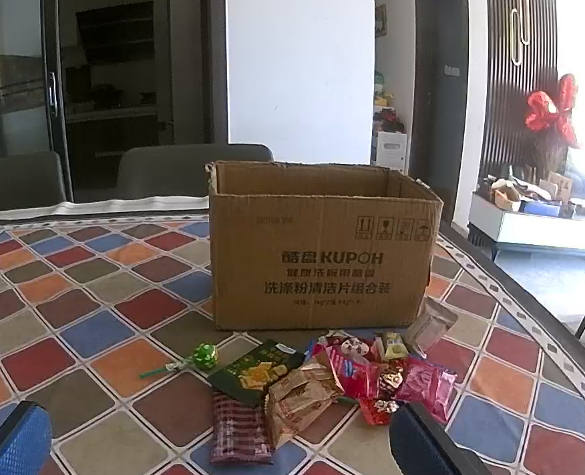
How far would I have to move to get from the surface at (463, 194) to the surface at (429, 177) in a straight line? In m, please. Answer in a sentence.
Answer:
Between the surface at (463, 194) and the surface at (429, 177), the distance is 0.77 m.
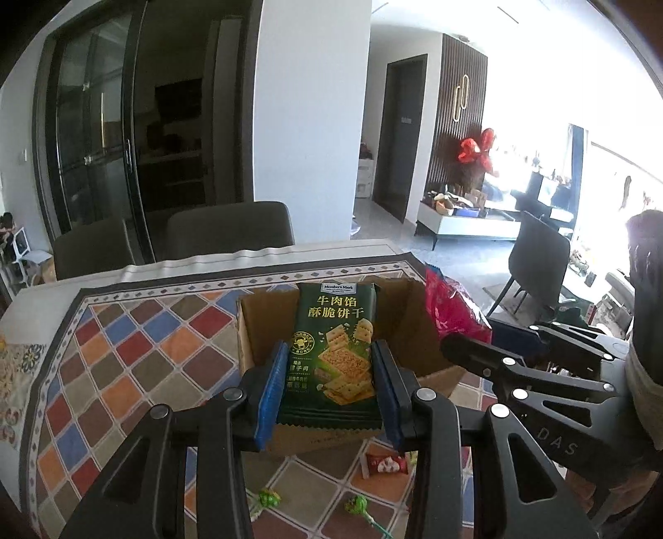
How far would I have to move to get from the surface at (414, 142) to the surface at (136, 313) in a straight line? In m, please. Answer in a sentence.
Answer:
Between the surface at (414, 142) and the surface at (136, 313), the distance is 2.96 m.
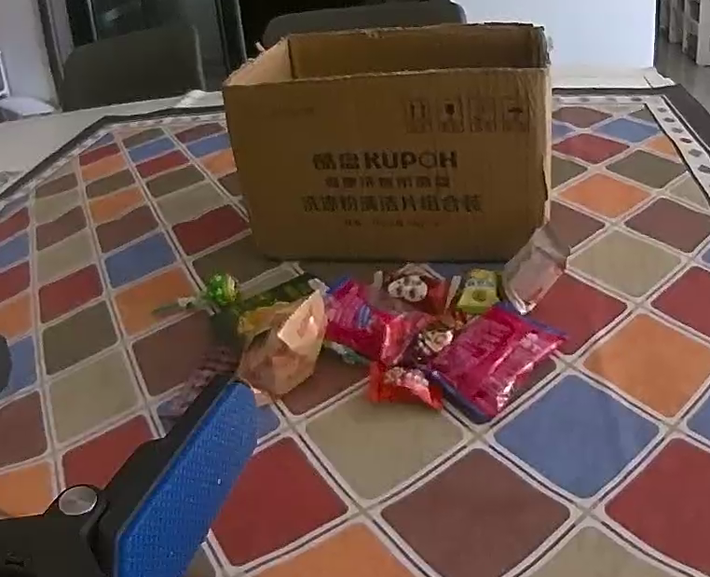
How far would I have to move to get from the surface at (358, 394) to the surface at (478, 36) in a straight line? In m, please. Answer in a sentence.
Answer:
Between the surface at (358, 394) and the surface at (478, 36), the distance is 0.31 m.
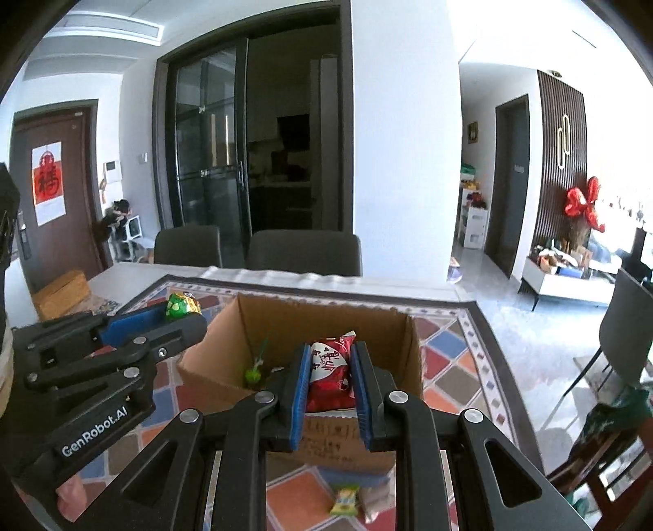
How far would I have to move to get from the surface at (339, 442) to the surface at (255, 168) in a straight line? In m, please. Answer in a sentence.
Answer:
Between the surface at (339, 442) and the surface at (255, 168), the distance is 3.77 m.
